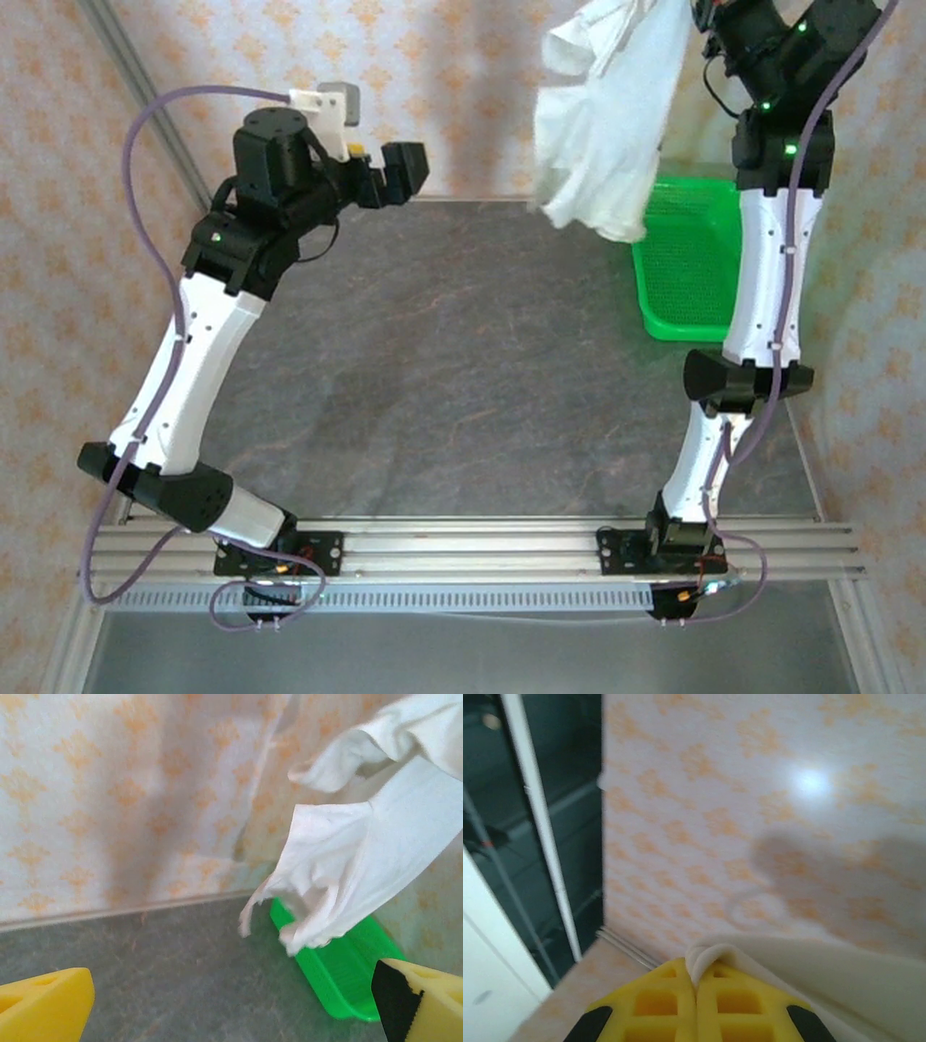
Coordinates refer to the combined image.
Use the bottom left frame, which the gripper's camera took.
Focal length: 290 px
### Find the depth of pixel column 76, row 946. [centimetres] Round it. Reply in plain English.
The camera is separated from pixel column 76, row 946 by 55 centimetres.

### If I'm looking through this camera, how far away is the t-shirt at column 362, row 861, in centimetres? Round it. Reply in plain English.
From the viewpoint of this photo, the t-shirt at column 362, row 861 is 34 centimetres away.

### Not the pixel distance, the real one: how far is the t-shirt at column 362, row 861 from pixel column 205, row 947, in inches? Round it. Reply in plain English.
Measured in 3D, the distance from the t-shirt at column 362, row 861 to pixel column 205, row 947 is 16 inches.

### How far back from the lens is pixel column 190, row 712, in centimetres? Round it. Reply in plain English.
The range from the camera to pixel column 190, row 712 is 42 centimetres.

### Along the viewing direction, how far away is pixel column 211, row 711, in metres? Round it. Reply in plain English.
The range from the camera to pixel column 211, row 711 is 0.43 metres.

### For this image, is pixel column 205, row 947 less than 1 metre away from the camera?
Yes

